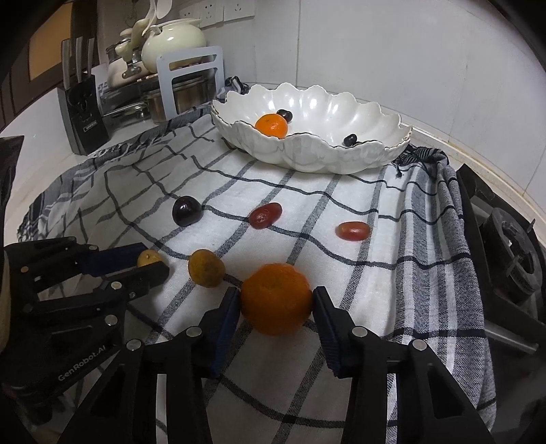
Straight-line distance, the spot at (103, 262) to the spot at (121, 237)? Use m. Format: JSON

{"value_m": 0.072}

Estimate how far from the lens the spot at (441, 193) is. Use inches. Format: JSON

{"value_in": 7.3}

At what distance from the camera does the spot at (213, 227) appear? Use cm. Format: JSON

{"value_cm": 18.5}

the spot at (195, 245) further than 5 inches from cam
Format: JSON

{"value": true}

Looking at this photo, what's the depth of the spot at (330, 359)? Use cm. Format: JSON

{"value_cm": 7.4}

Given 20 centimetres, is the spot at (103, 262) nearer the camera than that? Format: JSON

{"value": true}

